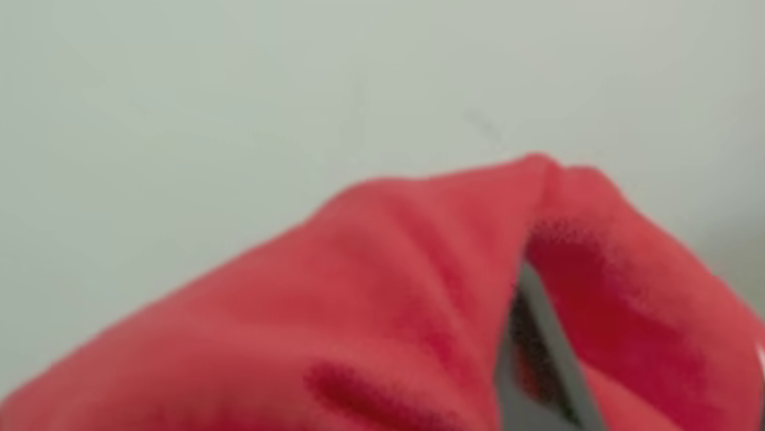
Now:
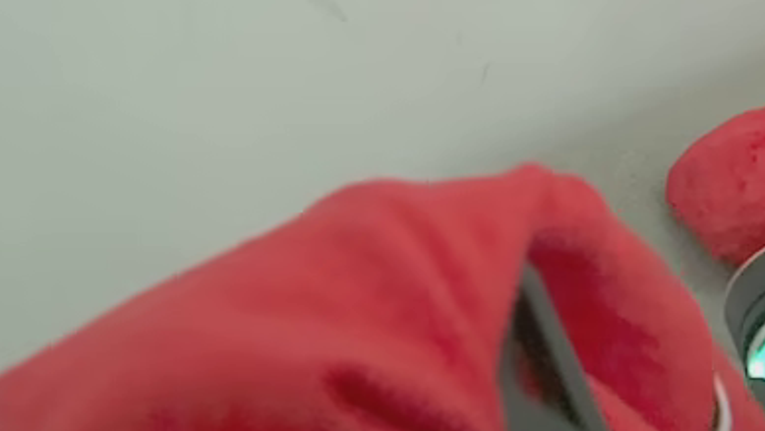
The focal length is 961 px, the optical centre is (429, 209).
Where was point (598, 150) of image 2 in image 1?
[755, 273]
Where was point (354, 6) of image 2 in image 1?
[508, 125]
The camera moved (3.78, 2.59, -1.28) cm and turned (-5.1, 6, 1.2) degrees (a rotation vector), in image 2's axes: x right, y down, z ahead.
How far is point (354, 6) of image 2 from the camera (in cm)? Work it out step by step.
In image 1: (508, 125)
Lens distortion: small
Without the rotation = (508, 125) rotated by (5.1, -6, -1.2) degrees = (405, 38)
Shift in x = 405 - 354 = 51 px
Pixels from centre = 405 - 429 = -24 px
Depth = (focal length × move right - pixels from centre × move ahead) / shift = (961 × 3.78 - (-24) × (-1.28)) / 51 = (3632.58 - 30.72) / 51 = 3601.86 / 51 = 70.6 cm
